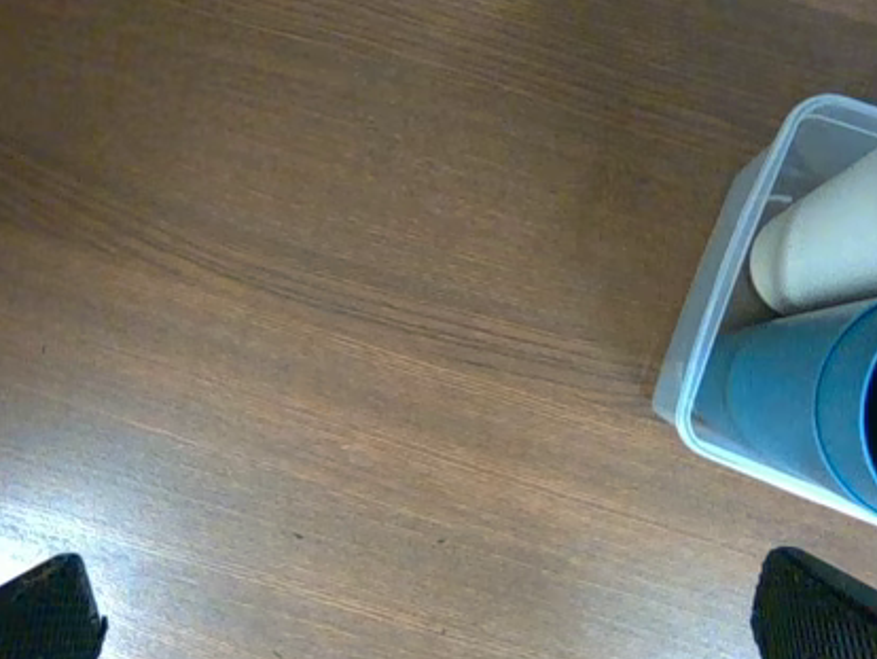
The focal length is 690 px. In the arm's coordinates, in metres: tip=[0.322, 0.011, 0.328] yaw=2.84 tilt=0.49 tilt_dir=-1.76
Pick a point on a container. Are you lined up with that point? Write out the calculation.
Container: pixel (839, 128)
Going straight down, the gripper lands at: (461, 415)
Gap right in the picture ~ 0.181 m
Gap up in the picture ~ 0.148 m
Picture right, in the arm's axes = (cos(yaw), sin(yaw)) = (cos(2.84), sin(2.84)) = (-0.955, 0.297)
Picture up, in the arm's axes = (-sin(yaw), cos(yaw)) = (-0.297, -0.955)
Move = gap right * picture right + gap up * picture up = 0.181 * (-0.955, 0.297) + 0.148 * (-0.297, -0.955) = (-0.217, -0.088) m
Target = tip + move = (0.322, 0.011) + (-0.217, -0.088) = (0.105, -0.077) m
Length of the move = sqrt((-0.217)**2 + (-0.088)**2) = 0.234 m
Lined up (within 0.02 m)? 0.234 >= 0.02, so no
